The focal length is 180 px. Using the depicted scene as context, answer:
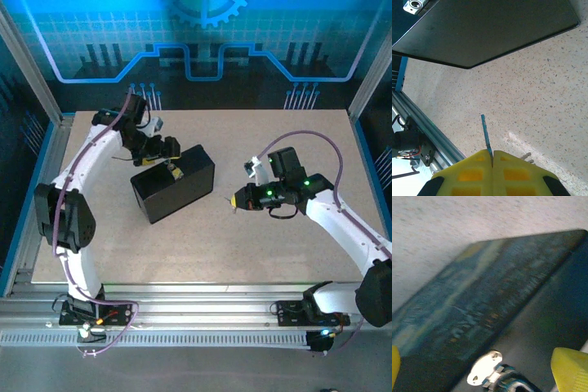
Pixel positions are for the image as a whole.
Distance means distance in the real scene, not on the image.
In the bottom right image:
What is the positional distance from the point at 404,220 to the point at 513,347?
207 millimetres

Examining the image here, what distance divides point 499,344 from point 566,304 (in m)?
0.06

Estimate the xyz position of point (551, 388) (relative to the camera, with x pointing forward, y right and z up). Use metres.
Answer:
(0.156, 0.053, -0.081)

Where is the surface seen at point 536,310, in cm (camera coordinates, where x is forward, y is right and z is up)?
(12.6, 3.2, -1.1)

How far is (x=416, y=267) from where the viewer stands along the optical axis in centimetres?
23.3

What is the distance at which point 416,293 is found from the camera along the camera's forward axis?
0.24 m

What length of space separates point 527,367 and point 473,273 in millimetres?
108

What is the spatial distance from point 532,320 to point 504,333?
24mm

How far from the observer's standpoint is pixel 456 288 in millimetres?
187

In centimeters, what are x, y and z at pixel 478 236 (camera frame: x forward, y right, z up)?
(27.7, -1.8, 9.1)

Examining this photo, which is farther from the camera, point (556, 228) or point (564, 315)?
point (556, 228)

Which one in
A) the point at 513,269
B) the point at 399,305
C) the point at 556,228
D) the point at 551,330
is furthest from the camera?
the point at 556,228

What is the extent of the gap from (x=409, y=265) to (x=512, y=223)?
189 millimetres

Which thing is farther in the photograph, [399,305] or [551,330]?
[399,305]

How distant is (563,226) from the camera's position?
1.237 feet

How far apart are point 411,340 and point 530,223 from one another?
286 mm

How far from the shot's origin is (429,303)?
19.3cm

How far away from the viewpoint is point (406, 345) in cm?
15.2

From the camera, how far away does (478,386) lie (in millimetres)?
112

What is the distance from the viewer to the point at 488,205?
27.6cm

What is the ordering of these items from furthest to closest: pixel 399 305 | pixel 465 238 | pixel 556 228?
pixel 556 228, pixel 465 238, pixel 399 305

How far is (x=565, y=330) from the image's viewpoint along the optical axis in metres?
0.15

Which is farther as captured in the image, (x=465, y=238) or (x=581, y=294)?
(x=465, y=238)
